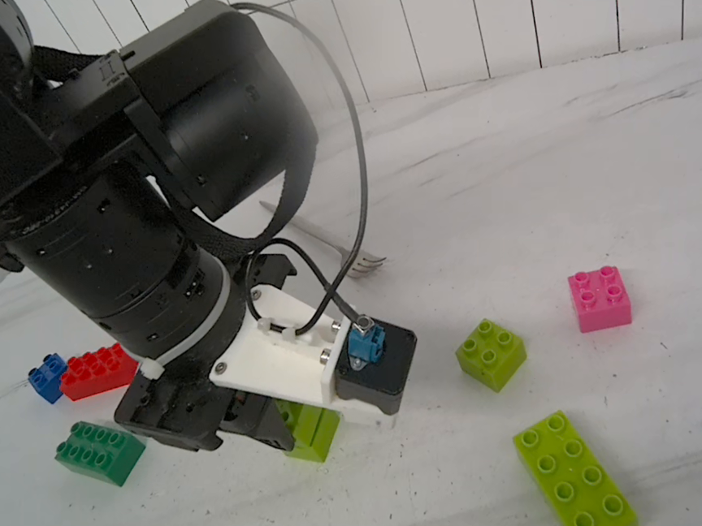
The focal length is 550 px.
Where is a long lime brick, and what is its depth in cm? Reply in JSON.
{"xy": [579, 484], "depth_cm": 27.9}
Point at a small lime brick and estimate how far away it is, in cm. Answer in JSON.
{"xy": [491, 355], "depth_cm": 34.8}
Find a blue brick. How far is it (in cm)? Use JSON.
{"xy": [48, 377], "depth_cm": 49.3}
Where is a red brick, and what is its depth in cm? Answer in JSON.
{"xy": [97, 372], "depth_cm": 47.6}
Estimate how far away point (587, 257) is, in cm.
40.2
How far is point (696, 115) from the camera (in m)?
0.46
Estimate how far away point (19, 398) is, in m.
0.52
